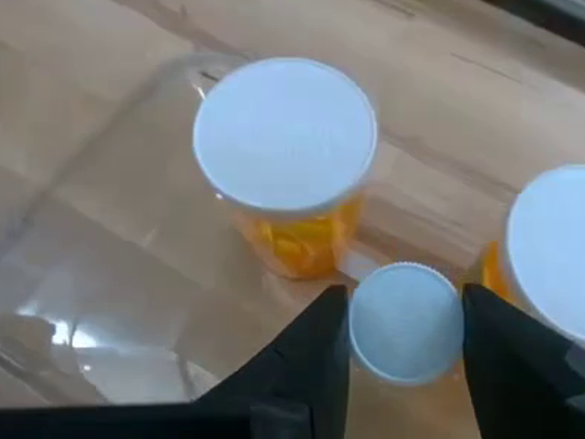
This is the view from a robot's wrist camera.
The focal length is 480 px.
Q: How far from the camera would you say the surface at (113, 320) is?
A: 17 centimeters
Q: Quick one: depth of the small whitish bottle at (399, 325)?
A: 10 centimeters
Q: Give the depth of the surface at (111, 266) relative to the camera.
A: 18 centimeters
